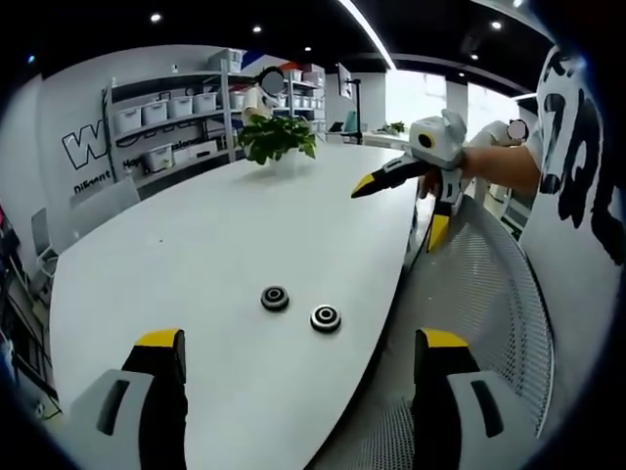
> Give me the range from the camera to the surface at (289, 173).
A. 944 mm
B. 1982 mm
A.
> The surface at (205, 176) closer than 730 mm to the lens?
A. No
B. Yes
A.
> I'd like to know which is nearer the camera: the surface at (158, 188) or the surface at (244, 204).
A. the surface at (244, 204)
B. the surface at (158, 188)
A.
> Would the surface at (178, 282) be more than 200 mm from the camera in this shot?
A. Yes
B. No
A.
> What distance separates the surface at (302, 322) from the camera?
A. 2745 mm
B. 292 mm
C. 616 mm
D. 1300 mm
B.
> What's the depth to the surface at (341, 116)?
A. 1618 mm
B. 3201 mm
C. 2276 mm
D. 4502 mm
D.
> The surface at (302, 322) from the surface at (341, 116), distance?
A. 5345 mm
B. 3309 mm
A.
